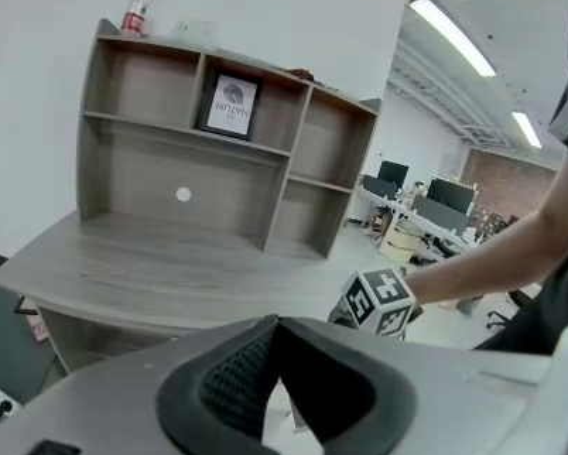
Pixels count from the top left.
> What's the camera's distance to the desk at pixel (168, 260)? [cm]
about 53.6 centimetres
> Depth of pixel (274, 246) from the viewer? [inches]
about 31.6 inches
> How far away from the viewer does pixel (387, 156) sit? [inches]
about 136.8 inches
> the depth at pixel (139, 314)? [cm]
about 36.2 centimetres
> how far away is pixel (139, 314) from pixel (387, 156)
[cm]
about 403.5 centimetres
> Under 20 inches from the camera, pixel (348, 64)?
nope
